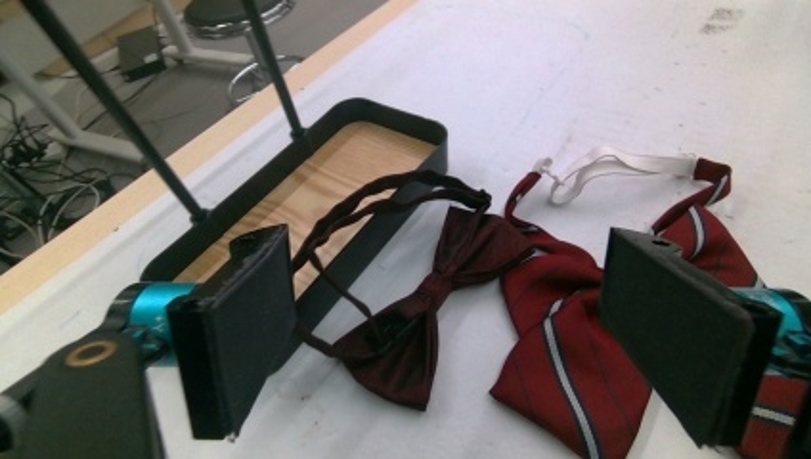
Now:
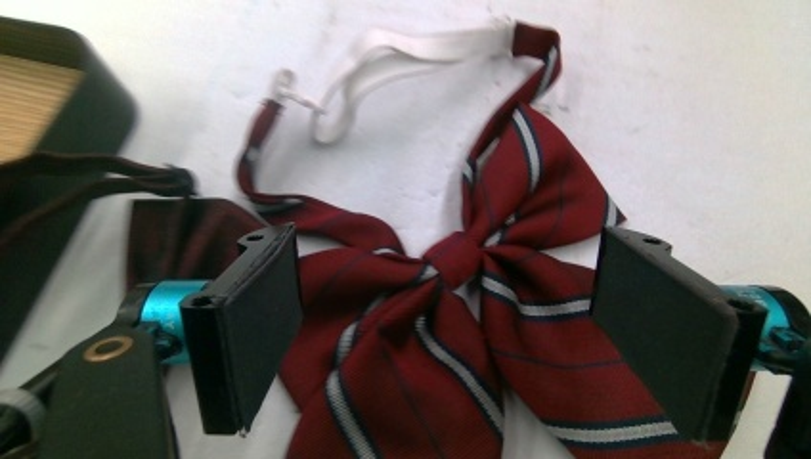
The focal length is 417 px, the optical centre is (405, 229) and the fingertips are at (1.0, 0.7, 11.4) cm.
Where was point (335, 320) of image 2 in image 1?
[551, 294]
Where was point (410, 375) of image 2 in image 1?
[594, 333]
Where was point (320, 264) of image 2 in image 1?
[548, 260]
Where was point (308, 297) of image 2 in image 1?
[535, 278]
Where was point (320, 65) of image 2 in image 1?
[560, 162]
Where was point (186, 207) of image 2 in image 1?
[481, 214]
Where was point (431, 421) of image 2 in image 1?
[603, 365]
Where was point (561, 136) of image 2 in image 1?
[724, 229]
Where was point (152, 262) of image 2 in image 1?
[456, 237]
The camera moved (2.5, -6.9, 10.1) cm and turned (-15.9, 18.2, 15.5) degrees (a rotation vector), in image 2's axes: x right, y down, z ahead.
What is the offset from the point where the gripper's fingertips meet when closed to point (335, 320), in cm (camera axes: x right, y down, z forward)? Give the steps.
Same point in image 1: (551, 294)
Lens distortion: small
Without the rotation = (551, 294) rotated by (15.9, -18.2, -15.5) degrees = (410, 156)
Shift in y = 156 − 320 = -164 px
Pixels from centre = 156 − 229 = -73 px
Depth = (focal length × move down − pixels from centre × move ahead) / shift = (417 × (-6.9) − (-73) × 10.1) / (-164) = (-2877.3 − (-737.3)) / (-164) = -2140 / (-164) = 13.0 cm
Right of the camera = (x − centre x) × depth / focal length = (335 − 405) × 13.0 / 417 = -2.2 cm
Down from the camera = (y − centre y) × depth / focal length = (320 − 229) × 13.0 / 417 = 2.8 cm
From the fingertips = (right, down, depth) − fingertips = (-2.2, 2.8, 13.0) − (1.0, 0.7, 11.4) = (-3.2, 2.1, 1.6) cm
Is that point where the fingertips would close? no
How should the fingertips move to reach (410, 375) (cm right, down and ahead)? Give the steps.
Same point in image 1: (594, 333)
Lens distortion: small
Without the rotation = (594, 333) rotated by (15.9, -18.2, -15.5) degrees = (453, 180)
Shift in y = 180 − 375 = -195 px
Pixels from centre = 180 − 229 = -49 px
Depth = (focal length × move down − pixels from centre × move ahead) / shift = (417 × (-6.9) − (-49) × 10.1) / (-195) = (-2877.3 − (-494.9)) / (-195) = -2382.4 / (-195) = 12.2 cm
Right of the camera = (x − centre x) × depth / focal length = (410 − 405) × 12.2 / 417 = 0.1 cm
Down from the camera = (y − centre y) × depth / focal length = (375 − 229) × 12.2 / 417 = 4.3 cm
From the fingertips = (right, down, depth) − fingertips = (0.1, 4.3, 12.2) − (1.0, 0.7, 11.4) = (-0.9, 3.6, 0.8) cm
Is that point where the fingertips would close? no
